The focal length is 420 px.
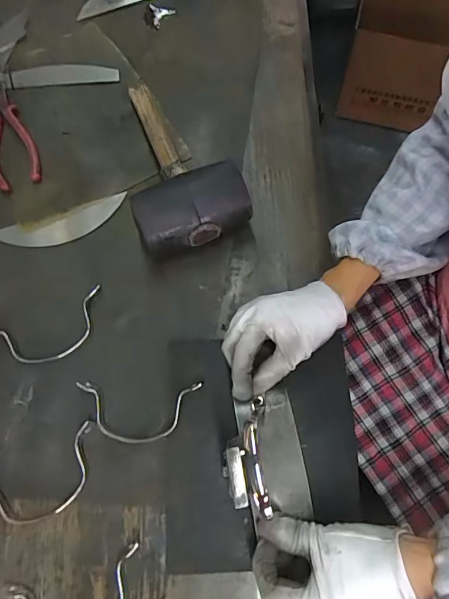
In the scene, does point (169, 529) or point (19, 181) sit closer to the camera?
point (169, 529)

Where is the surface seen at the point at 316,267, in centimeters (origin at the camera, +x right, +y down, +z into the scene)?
(10.7, -3.7, 46.2)

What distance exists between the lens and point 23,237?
0.48 m

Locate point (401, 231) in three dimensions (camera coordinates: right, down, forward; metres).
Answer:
(0.174, -0.067, 0.389)

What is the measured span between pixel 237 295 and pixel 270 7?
45.5 cm

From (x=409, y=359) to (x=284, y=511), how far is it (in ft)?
0.70

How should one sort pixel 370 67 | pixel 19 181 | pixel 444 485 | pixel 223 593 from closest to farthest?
pixel 223 593 < pixel 444 485 < pixel 19 181 < pixel 370 67

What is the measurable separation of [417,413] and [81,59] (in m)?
0.59

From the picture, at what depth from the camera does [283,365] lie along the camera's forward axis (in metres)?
0.38

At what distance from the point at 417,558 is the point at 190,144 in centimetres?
46.7

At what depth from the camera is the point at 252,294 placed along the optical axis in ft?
1.50

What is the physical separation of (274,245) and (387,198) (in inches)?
5.18

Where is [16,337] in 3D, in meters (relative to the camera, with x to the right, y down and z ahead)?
(-0.205, 0.038, 0.442)

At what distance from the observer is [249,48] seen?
57.6 cm

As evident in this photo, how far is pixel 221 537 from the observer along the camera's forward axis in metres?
0.39

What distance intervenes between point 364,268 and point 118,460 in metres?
0.30

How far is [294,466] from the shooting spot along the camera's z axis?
35.8 cm

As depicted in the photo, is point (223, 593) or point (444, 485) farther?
point (444, 485)

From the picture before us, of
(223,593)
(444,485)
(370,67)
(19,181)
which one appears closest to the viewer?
(223,593)

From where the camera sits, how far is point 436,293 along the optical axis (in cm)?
44.7

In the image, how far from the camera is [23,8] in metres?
0.58

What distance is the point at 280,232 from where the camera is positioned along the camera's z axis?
0.48m

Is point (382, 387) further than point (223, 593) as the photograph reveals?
Yes
